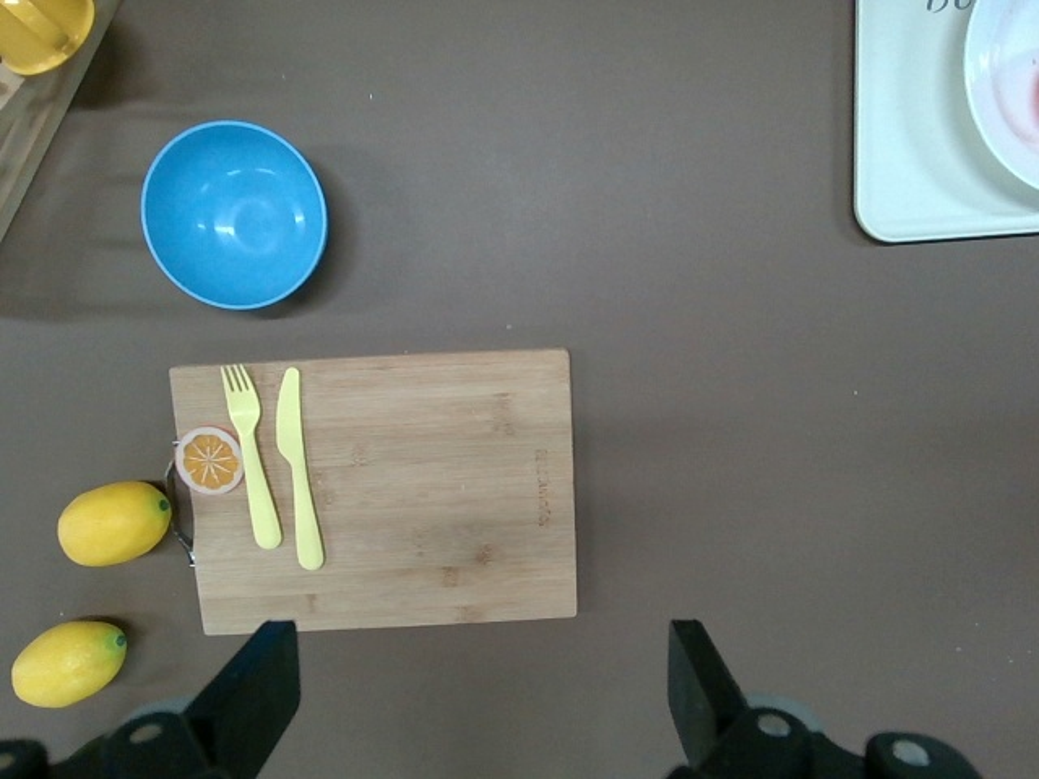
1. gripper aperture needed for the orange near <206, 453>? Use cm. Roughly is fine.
Approximately 5 centimetres.
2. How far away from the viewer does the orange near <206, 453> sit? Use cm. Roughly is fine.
Approximately 52 centimetres.
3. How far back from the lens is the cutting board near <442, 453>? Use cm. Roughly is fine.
Approximately 53 centimetres.
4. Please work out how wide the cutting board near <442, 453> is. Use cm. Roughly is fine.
Approximately 32 centimetres.
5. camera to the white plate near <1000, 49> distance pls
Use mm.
Approximately 510 millimetres.
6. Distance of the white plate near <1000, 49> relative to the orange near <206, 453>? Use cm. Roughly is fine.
Approximately 73 centimetres.
